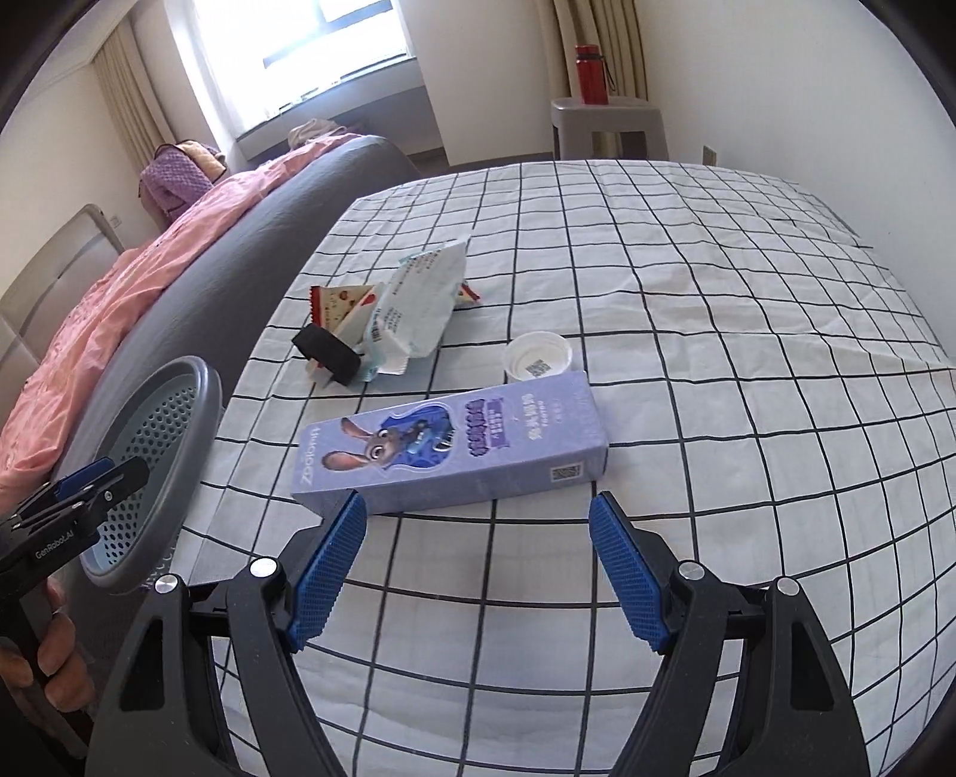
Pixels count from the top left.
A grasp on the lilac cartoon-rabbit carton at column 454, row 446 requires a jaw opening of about 0.05 m.
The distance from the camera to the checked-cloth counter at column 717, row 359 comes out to 0.19 m.
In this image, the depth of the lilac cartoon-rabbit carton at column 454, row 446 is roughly 0.16 m.
